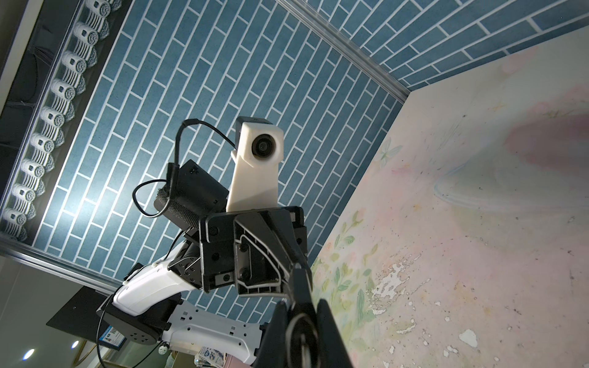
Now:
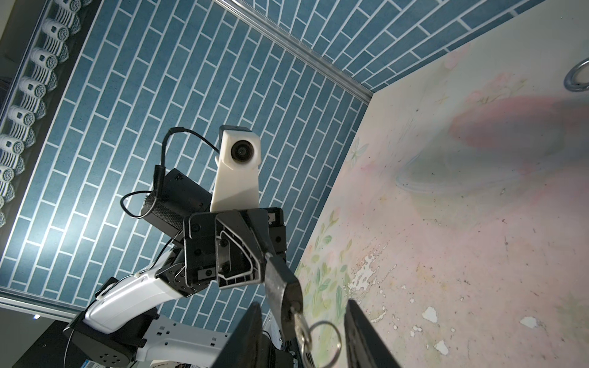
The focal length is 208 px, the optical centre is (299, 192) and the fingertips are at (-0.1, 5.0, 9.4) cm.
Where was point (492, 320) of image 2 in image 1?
[548, 357]
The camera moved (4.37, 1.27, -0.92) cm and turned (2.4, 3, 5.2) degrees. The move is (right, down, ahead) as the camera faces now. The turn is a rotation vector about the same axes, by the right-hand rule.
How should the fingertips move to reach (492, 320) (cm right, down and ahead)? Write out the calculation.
In image 1: (548, 357)
Lens distortion: small
With the camera's turn undone = (548, 357) rotated by (-2.4, -3, -5.2) degrees = (544, 339)
Disparity in x = 544 - 492 = 52 px
Pixels from centre = 544 - 299 = 245 px
Depth = (focal length * move right - pixels from centre * move ahead) / disparity = (208 * 4.37 - 245 * (-0.92)) / 52 = (908.96 - (-225.4)) / 52 = 1134.36 / 52 = 21.8 cm
Right of the camera ≈ 20.3 cm
Down from the camera ≈ 12.6 cm
Offset = (right, down, depth) - fingertips = (20.3, 12.6, 21.8) - (-0.1, 5.0, 9.4) = (20.4, 7.6, 12.4) cm
Between the fingers? no
